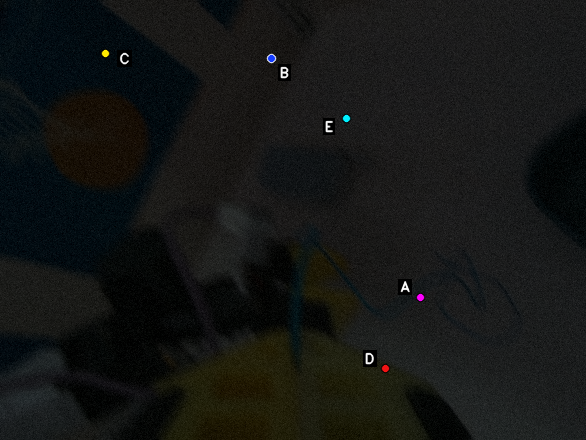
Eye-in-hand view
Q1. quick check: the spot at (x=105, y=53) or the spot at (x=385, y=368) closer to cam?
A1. spot at (x=385, y=368)

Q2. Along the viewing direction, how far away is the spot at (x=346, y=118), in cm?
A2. 57.8

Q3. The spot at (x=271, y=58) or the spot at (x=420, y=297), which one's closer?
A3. spot at (x=420, y=297)

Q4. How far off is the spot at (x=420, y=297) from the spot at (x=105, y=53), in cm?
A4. 58.3

